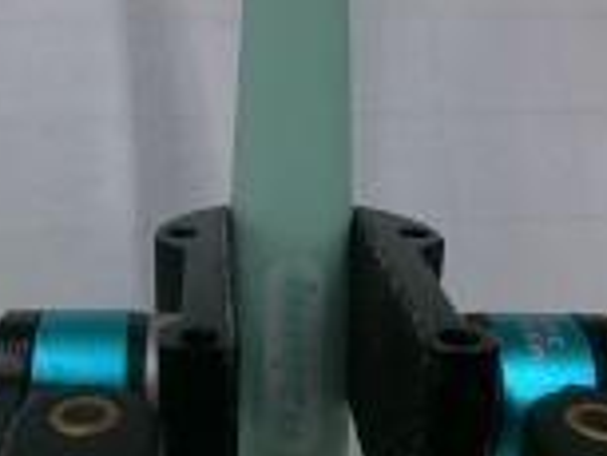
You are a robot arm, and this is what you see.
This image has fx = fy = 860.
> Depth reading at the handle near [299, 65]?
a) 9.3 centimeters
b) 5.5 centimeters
a) 9.3 centimeters
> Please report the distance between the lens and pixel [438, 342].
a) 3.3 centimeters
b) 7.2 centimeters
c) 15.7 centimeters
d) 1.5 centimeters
b) 7.2 centimeters
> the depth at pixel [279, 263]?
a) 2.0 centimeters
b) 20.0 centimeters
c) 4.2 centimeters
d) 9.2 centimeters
d) 9.2 centimeters
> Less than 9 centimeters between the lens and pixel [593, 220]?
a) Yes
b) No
b) No
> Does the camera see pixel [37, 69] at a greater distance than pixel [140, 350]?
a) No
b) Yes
b) Yes
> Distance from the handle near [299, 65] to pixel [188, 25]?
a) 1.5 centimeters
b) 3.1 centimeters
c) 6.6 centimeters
c) 6.6 centimeters
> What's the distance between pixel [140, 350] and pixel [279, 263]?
2.2 centimeters
